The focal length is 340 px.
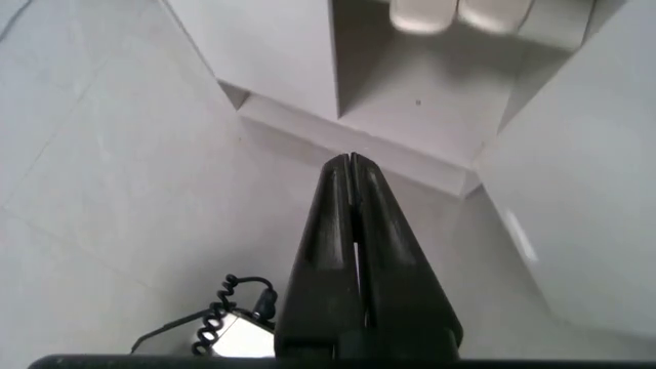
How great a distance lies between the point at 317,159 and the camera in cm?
66.3

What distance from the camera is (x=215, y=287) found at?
24.43 inches

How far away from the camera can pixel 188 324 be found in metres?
0.60

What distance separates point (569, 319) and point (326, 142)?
1.621ft

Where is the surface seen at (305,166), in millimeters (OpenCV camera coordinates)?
(-39, -33, 659)

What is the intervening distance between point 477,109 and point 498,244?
234mm

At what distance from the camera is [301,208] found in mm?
633

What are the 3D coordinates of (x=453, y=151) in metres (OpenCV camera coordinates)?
(0.208, -0.052, 0.543)

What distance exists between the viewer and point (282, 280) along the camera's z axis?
60.5cm

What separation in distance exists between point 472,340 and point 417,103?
1.317ft

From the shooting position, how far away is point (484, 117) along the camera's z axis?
1.767ft

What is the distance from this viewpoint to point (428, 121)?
0.56 m

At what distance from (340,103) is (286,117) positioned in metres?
0.16

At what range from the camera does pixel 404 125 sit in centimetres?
56.2

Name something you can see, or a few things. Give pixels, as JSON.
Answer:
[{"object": "floor", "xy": [122, 154]}]
